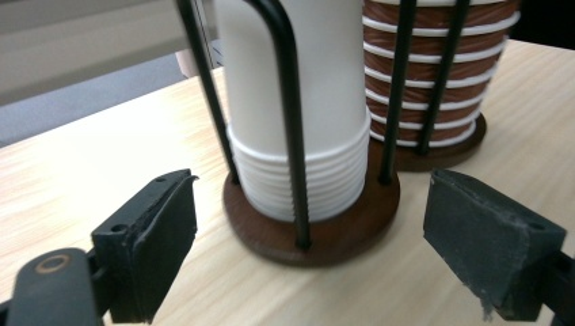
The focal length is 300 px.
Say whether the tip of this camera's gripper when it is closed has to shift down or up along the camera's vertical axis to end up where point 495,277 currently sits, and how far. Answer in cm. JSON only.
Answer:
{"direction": "down", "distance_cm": 1.8}

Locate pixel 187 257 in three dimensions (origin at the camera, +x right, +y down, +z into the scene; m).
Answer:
(-0.055, 0.052, 0.163)

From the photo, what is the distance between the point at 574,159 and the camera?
0.627ft

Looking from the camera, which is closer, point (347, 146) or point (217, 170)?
point (347, 146)

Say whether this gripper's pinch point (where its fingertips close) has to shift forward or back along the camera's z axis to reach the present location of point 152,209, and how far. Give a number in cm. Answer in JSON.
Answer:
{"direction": "back", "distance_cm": 4.2}

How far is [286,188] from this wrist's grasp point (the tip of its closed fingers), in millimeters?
30

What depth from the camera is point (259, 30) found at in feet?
0.34

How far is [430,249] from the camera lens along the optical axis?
0.501 ft

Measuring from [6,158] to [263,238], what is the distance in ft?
0.85

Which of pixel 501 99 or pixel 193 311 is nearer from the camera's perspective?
pixel 193 311

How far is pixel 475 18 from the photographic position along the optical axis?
0.465ft

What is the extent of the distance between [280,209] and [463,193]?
0.10 metres

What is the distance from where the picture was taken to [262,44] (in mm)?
105

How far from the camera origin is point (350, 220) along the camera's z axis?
6.18 inches

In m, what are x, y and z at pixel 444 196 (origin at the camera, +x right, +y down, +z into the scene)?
(0.044, 0.009, 0.082)

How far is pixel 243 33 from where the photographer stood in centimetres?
10.6

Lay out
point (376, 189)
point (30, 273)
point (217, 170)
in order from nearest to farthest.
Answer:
point (30, 273) → point (376, 189) → point (217, 170)

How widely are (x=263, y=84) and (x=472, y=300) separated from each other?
0.13 meters

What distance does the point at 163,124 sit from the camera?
0.28 meters

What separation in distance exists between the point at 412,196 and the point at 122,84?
2.21 metres

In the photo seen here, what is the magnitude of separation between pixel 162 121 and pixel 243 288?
0.639 ft

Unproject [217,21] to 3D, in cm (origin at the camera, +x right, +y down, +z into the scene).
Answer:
(-2.7, -5.6, 11.5)

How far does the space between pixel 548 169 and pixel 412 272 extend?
124 millimetres

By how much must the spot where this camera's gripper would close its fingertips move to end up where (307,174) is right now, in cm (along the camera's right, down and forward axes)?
(-0.1, -0.2, 2.1)

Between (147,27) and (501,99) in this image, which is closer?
(501,99)

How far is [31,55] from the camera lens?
1110mm

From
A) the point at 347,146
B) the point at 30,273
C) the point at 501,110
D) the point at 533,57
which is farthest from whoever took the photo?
the point at 533,57
